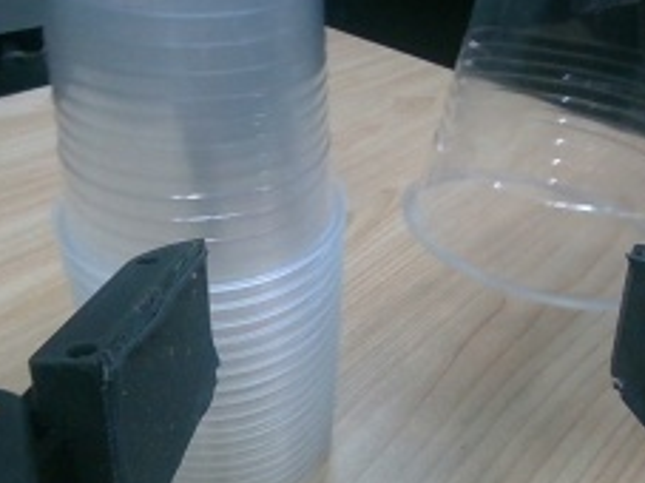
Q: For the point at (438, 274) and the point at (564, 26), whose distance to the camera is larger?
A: the point at (438, 274)
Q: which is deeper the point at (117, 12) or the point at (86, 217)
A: the point at (86, 217)
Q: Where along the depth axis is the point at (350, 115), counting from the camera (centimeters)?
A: 42.7 cm
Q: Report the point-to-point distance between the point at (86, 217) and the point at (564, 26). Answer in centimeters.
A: 10.4 cm
